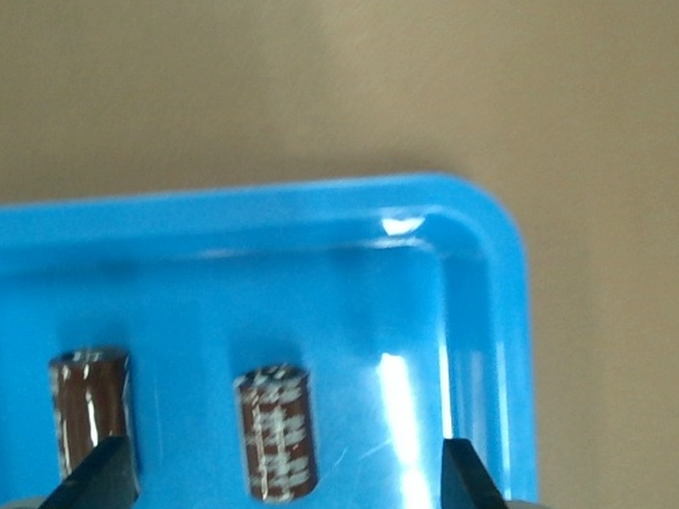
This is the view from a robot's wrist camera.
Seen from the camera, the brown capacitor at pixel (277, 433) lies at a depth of 20.0 centimeters.
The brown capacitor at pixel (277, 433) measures 2.7 centimeters across.
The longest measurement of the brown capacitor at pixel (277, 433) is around 5.3 centimeters.
